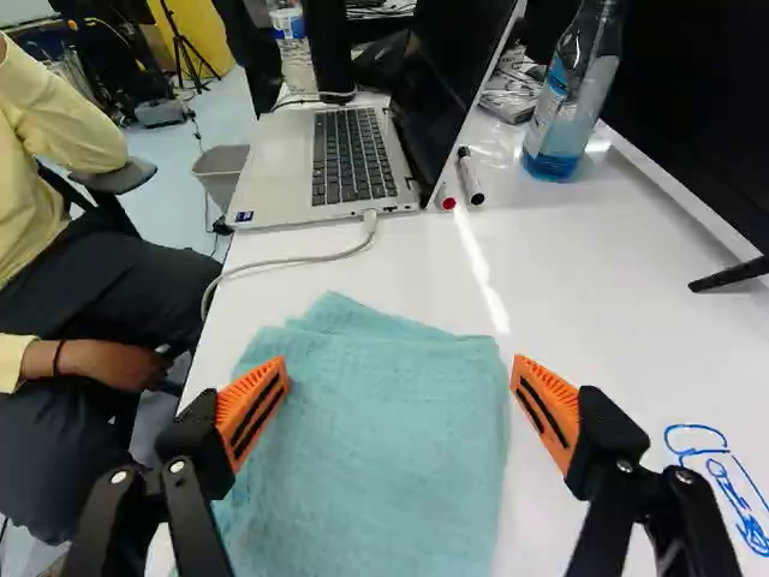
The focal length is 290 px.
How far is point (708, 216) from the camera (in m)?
0.324
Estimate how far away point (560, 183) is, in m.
0.375
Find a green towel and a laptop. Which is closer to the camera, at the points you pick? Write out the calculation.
Green towel: pixel (373, 475), depth ≈ 16.4 cm
Laptop: pixel (329, 162), depth ≈ 39.2 cm
Compare the depths: 16.4 < 39.2
Answer: green towel
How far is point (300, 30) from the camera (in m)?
0.493
